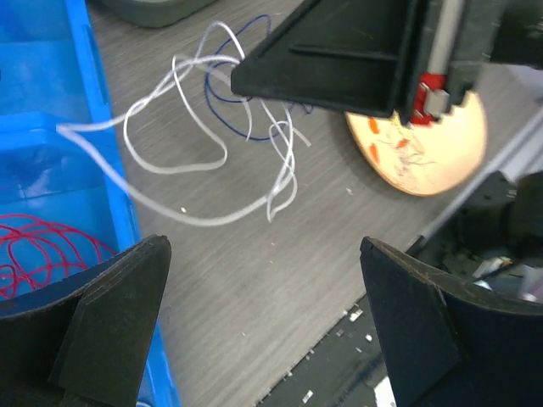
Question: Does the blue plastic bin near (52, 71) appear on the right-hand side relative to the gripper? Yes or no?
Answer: no

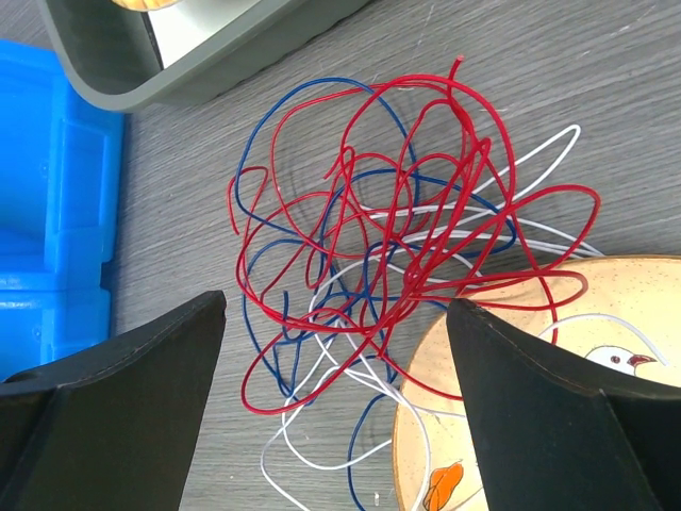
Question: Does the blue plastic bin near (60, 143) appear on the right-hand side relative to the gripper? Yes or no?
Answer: no

